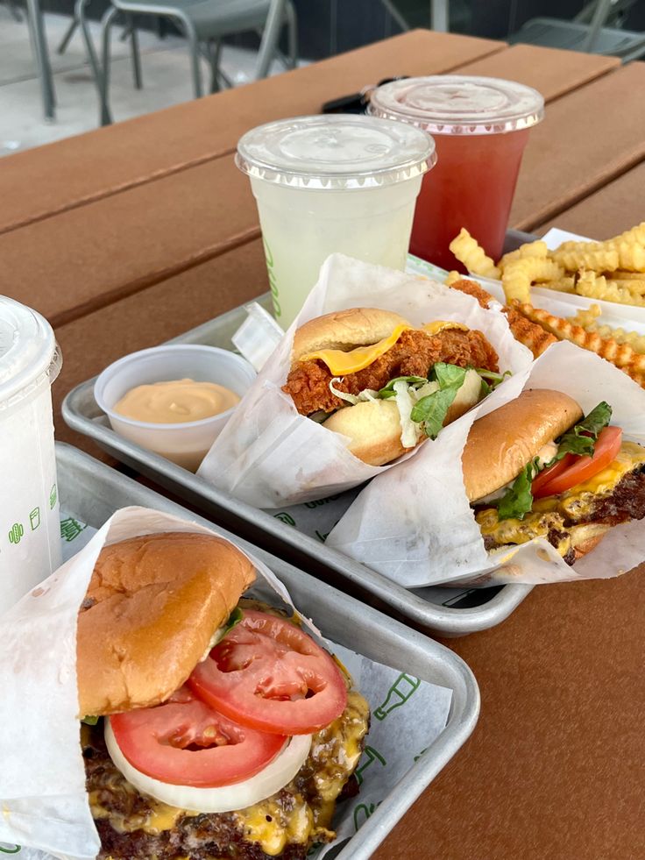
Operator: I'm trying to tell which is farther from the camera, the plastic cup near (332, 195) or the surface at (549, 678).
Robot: plastic cup near (332, 195)
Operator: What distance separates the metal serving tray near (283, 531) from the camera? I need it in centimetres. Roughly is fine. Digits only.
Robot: 54
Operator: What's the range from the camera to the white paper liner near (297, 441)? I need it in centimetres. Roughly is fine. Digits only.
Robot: 58
